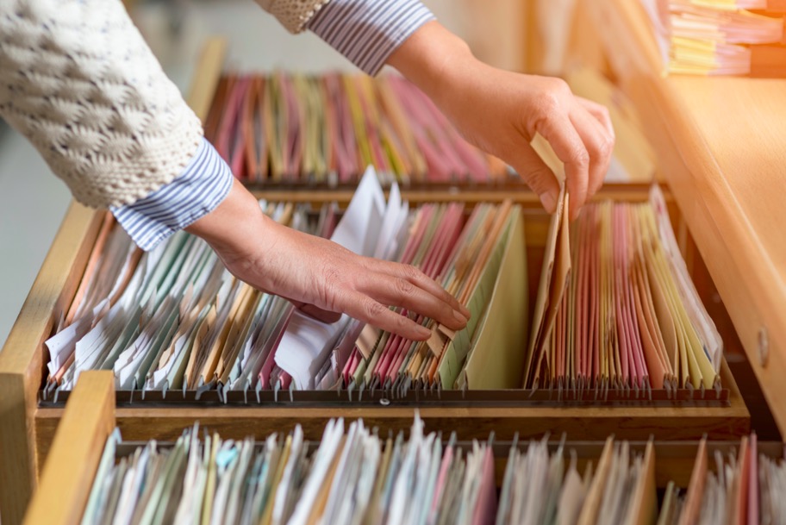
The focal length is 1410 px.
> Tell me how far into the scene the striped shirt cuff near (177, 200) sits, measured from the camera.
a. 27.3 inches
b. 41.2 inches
b
